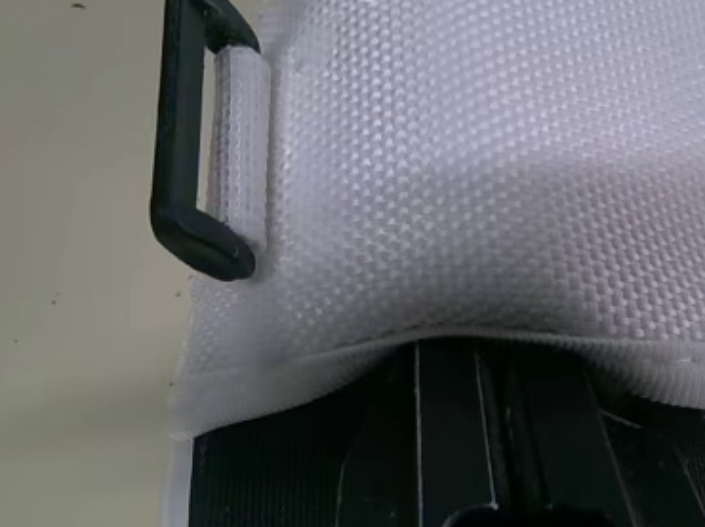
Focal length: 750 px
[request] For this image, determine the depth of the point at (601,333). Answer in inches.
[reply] From the lens, the point at (601,333) is about 2.7in away.
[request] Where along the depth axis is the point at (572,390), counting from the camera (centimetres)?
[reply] The point at (572,390) lies at roughly 6.5cm from the camera.
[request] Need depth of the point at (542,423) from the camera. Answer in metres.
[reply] The point at (542,423) sits 0.063m from the camera.
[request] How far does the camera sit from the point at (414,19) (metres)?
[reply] The point at (414,19) sits 0.083m from the camera.
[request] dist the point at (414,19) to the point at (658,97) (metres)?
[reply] The real-world distance between the point at (414,19) and the point at (658,97) is approximately 0.030m.
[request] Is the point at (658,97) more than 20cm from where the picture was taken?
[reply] no
